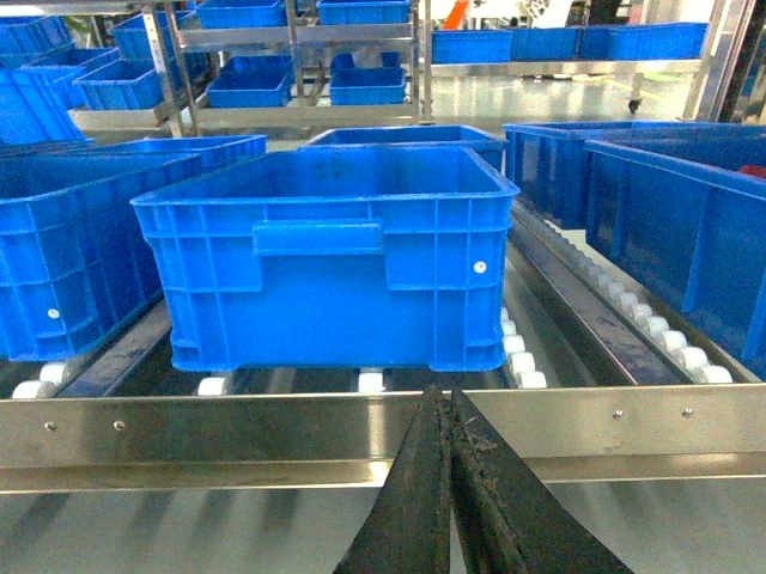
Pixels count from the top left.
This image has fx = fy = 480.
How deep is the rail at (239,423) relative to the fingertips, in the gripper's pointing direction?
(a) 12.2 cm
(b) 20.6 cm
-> (b) 20.6 cm
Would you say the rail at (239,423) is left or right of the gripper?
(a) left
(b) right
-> (a) left
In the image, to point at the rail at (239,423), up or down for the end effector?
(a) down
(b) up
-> (a) down
